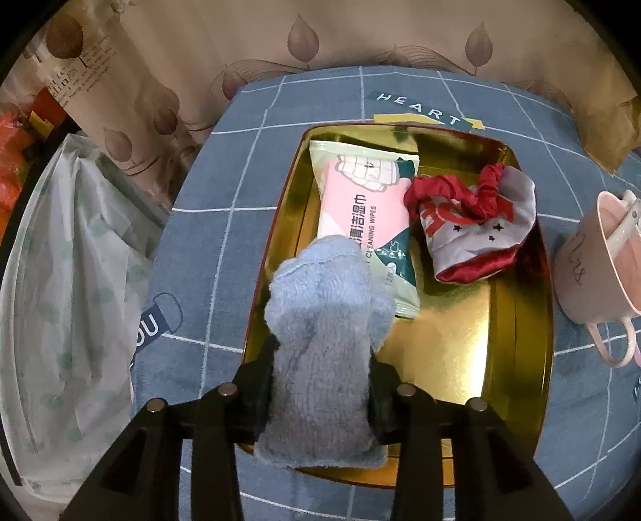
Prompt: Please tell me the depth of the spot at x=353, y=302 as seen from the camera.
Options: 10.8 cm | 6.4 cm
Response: 10.8 cm

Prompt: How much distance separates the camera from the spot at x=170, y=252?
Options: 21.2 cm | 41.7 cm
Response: 21.2 cm

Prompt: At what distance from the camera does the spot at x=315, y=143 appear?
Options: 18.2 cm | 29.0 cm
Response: 18.2 cm

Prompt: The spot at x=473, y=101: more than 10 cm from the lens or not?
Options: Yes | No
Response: Yes

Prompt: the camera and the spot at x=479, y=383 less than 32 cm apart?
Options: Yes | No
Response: Yes

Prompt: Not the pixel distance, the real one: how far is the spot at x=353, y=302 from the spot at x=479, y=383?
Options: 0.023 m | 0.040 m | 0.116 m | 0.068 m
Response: 0.116 m

